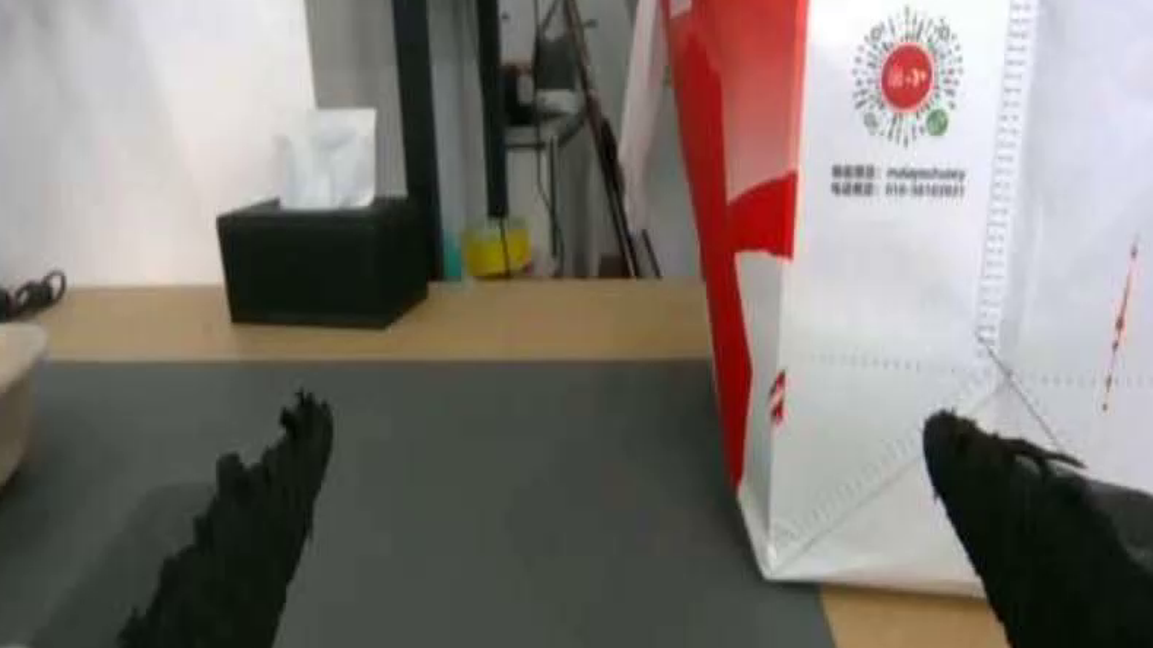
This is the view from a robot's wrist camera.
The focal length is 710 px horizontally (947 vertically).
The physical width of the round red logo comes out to 2.3 centimeters.
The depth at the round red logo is 32.2 centimeters.
